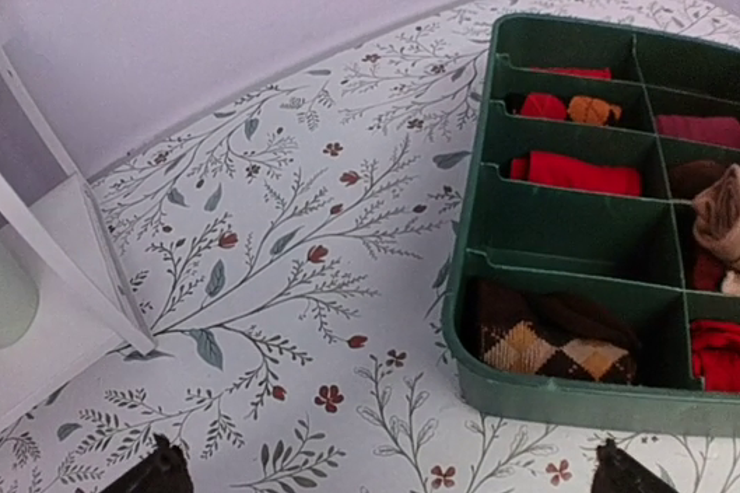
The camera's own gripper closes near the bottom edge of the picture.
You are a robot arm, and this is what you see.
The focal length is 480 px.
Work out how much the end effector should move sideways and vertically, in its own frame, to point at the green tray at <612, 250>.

right by 14.2 cm, down by 3.9 cm

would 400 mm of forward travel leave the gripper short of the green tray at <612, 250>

no

